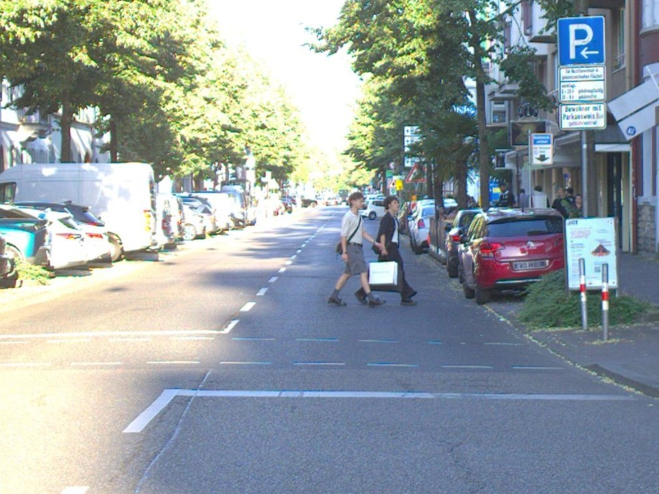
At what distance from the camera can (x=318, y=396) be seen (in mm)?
17509

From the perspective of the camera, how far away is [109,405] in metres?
16.6

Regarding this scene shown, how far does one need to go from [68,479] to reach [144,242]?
153ft

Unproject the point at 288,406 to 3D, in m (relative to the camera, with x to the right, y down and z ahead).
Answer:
(-0.31, 1.19, 16.67)

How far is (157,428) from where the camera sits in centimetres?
1491

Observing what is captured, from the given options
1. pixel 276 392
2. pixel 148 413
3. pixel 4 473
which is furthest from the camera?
pixel 276 392

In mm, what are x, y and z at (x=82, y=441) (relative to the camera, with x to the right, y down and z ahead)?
(-1554, 1216, 13982)

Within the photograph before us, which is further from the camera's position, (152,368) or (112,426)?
(152,368)

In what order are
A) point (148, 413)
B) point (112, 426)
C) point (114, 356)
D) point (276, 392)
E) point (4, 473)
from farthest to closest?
point (114, 356)
point (276, 392)
point (148, 413)
point (112, 426)
point (4, 473)

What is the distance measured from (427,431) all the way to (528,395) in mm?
3375

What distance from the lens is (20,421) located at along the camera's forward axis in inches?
609

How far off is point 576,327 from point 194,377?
9108mm

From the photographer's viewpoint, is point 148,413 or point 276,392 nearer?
point 148,413

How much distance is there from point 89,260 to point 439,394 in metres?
30.0

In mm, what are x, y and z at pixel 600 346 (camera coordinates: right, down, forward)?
(2909, 1065, 23869)

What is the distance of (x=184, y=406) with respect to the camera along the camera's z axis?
1661cm

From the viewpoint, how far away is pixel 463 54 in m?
52.5

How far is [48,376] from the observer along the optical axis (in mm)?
19349

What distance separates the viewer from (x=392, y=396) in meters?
17.6

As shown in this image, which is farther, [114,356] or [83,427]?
[114,356]

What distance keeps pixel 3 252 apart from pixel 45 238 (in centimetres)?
475

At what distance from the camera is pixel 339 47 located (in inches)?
2057

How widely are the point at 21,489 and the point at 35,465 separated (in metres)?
1.12
